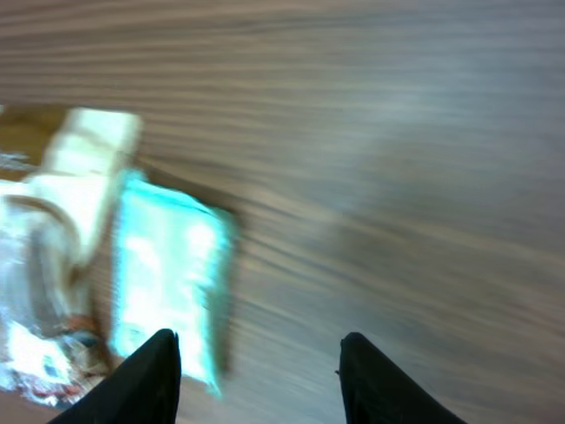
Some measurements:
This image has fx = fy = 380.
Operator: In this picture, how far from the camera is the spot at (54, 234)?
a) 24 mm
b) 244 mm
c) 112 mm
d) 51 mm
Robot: b
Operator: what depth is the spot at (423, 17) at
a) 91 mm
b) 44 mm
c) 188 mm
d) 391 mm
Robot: c
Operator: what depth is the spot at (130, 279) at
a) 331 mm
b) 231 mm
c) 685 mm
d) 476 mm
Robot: b
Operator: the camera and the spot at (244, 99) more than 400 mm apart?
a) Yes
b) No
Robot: b
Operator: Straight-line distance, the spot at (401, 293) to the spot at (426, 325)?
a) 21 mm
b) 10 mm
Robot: a
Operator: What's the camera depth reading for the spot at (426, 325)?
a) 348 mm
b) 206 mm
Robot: b
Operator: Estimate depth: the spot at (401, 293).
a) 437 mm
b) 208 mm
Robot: b
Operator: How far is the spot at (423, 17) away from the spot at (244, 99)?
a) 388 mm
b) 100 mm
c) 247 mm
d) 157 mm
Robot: b
